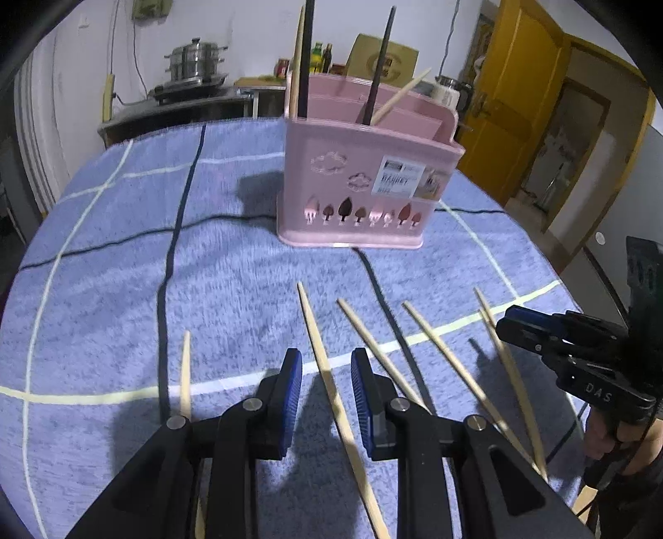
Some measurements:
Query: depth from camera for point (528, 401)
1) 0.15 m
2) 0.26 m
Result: 1) 0.15 m
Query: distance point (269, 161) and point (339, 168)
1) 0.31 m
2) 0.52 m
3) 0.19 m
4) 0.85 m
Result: 3) 0.19 m
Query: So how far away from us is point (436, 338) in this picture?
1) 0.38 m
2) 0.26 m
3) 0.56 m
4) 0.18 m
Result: 4) 0.18 m
